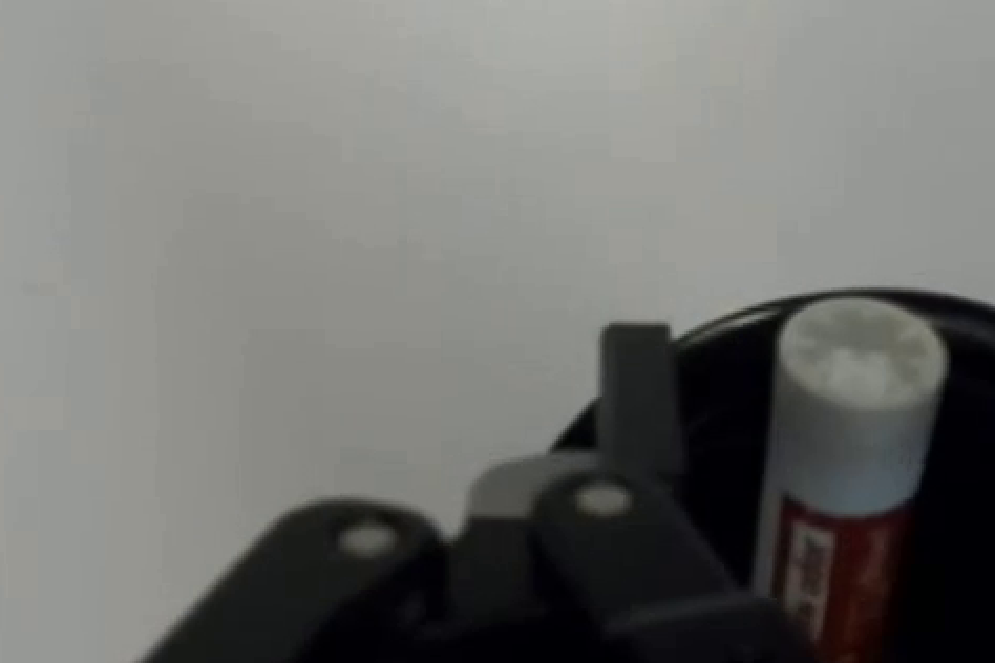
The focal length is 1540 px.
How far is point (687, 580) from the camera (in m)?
0.113
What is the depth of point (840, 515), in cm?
18.3
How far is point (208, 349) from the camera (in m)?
0.272
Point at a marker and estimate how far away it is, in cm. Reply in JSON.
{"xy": [859, 368], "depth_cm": 17.6}
